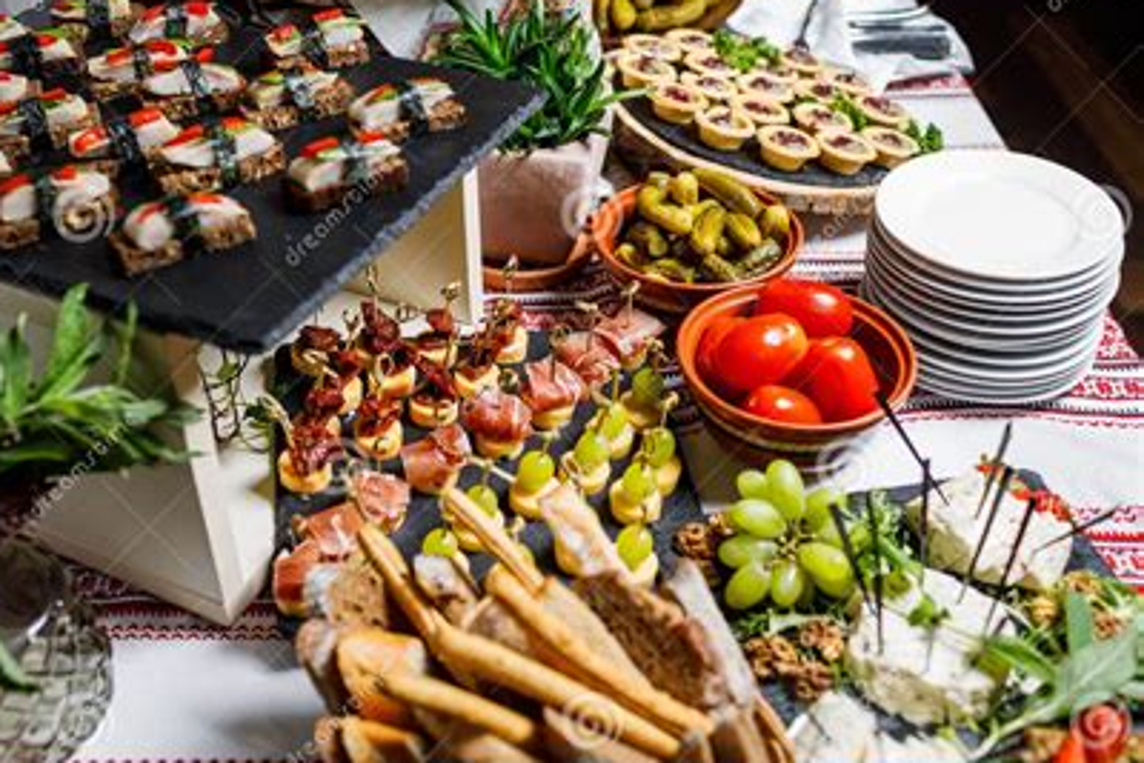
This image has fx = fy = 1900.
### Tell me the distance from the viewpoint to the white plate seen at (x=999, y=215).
1.43 m

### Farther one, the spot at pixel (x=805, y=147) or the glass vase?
the spot at pixel (x=805, y=147)

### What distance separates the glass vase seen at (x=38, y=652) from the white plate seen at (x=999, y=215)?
0.77 m

